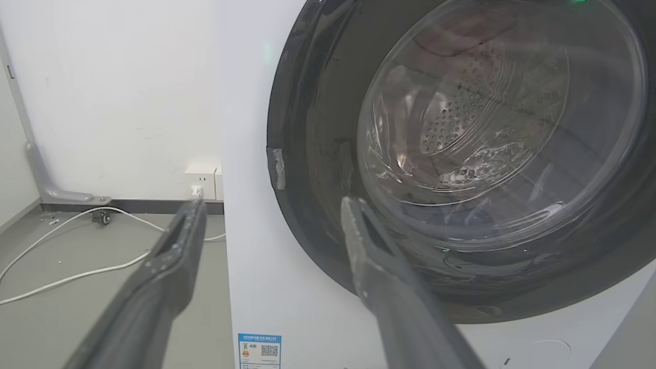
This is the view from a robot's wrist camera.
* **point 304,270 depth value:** 477 millimeters
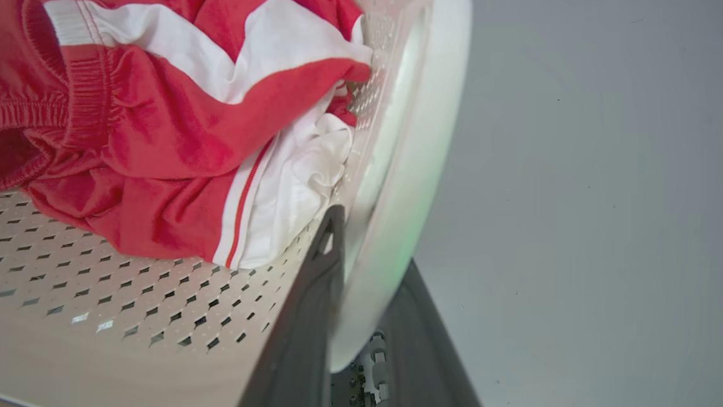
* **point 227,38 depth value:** 170 millimeters
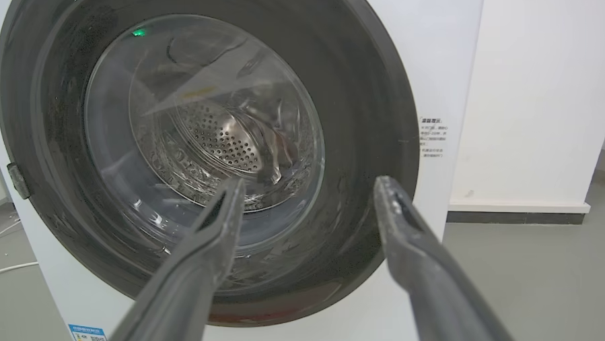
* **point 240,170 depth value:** 474 millimeters
